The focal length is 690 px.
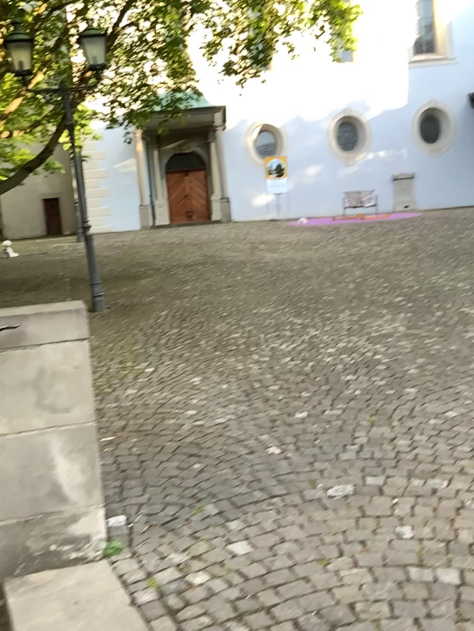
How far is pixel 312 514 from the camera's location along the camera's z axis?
2.72 metres

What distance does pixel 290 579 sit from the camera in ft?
7.43

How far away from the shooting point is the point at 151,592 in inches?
88.7

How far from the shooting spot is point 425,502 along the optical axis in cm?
274

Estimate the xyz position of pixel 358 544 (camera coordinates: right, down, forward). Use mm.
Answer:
(422, 797, 2465)

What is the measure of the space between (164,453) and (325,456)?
824 millimetres

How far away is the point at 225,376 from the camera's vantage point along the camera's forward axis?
494 centimetres

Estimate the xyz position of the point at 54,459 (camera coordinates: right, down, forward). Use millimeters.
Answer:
(-658, 523, 2512)

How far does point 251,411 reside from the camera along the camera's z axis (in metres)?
4.10

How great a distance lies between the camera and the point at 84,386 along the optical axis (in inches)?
100

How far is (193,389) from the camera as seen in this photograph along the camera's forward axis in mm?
4686

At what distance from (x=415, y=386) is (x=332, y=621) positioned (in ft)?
8.17

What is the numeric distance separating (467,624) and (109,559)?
3.97 ft

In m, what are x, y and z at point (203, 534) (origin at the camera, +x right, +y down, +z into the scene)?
(-0.13, 0.82, 2.63)

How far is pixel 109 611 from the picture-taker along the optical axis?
7.10 feet
